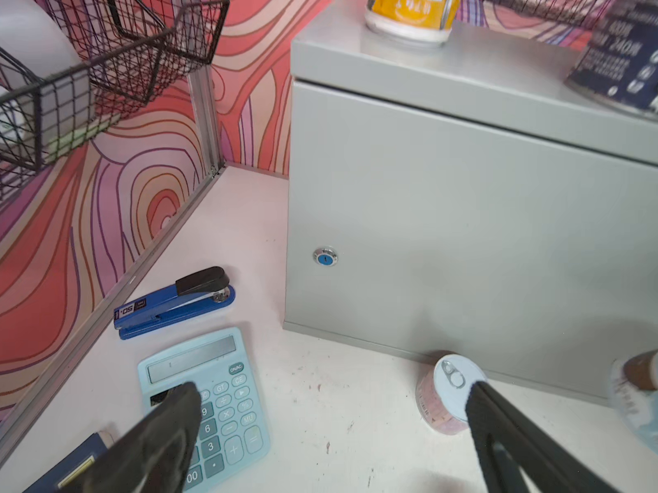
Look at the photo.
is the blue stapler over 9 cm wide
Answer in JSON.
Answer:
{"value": false}
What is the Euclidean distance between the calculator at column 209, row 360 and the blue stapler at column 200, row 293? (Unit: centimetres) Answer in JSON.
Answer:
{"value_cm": 9.0}
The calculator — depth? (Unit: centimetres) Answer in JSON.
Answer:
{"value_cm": 34.3}
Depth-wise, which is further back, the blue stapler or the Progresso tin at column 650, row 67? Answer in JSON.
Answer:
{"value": "blue stapler"}
